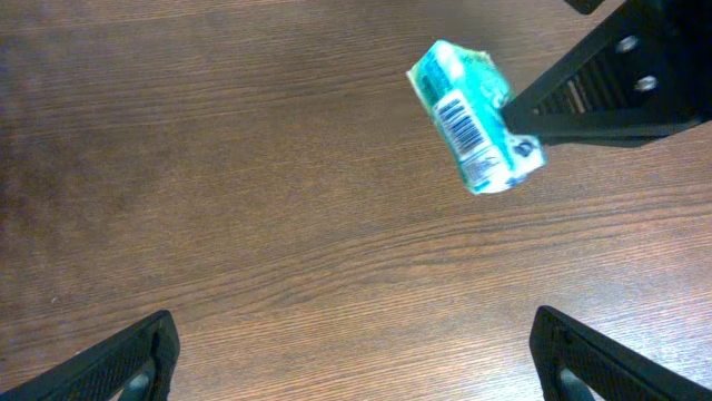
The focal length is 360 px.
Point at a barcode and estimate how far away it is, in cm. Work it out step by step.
Location: (453, 111)
Opposite edges: (445, 97), (473, 150)
Apparent span = √((473 - 445)² + (150 - 97)²) = 60 px
Physical span ≈ 3.2 cm
Depth = focal length · physical span / apparent span = 360 · 3.2 / 60 = 19.2 cm
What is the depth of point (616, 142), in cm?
20.2
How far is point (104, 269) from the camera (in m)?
0.282
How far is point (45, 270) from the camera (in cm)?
27.9
